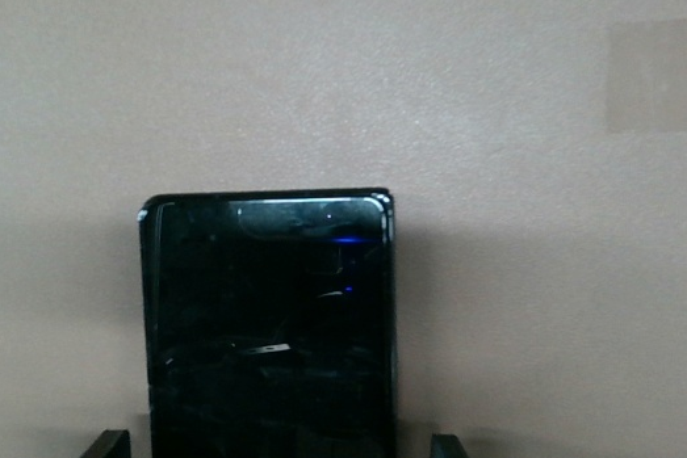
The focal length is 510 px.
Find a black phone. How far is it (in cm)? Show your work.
Position in the image: (271, 285)
Edge pixels: (148, 378), (394, 374)
Size in pixels = sqrt((394 - 148)^2 + (378 - 374)^2) = 246 px
True size ≈ 6.9 cm
Distance = focal length * true size / size in pixels = 510 * 6.9 / 246 = 14.3 cm
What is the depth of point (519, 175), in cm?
14.0
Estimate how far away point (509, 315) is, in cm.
14.4
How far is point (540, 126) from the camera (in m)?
0.138
